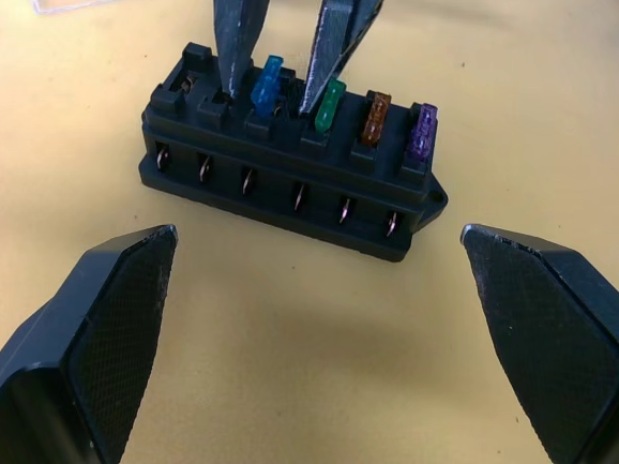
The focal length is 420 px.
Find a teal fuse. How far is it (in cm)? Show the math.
Pixel: (336, 88)
Edges: (319, 132), (339, 81)
Apparent size = sqrt((339 - 319)**2 + (132 - 81)**2) = 55 px
True size ~ 1.7 cm
Distance = focal length * true size / apparent size = 420 * 1.7 / 55 = 13.0 cm
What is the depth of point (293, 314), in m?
0.127
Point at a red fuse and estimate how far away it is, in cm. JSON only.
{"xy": [381, 100], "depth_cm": 13.0}
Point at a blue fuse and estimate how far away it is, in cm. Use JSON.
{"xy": [267, 88], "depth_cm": 12.8}
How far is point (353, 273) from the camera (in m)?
0.137
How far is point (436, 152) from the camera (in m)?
0.164
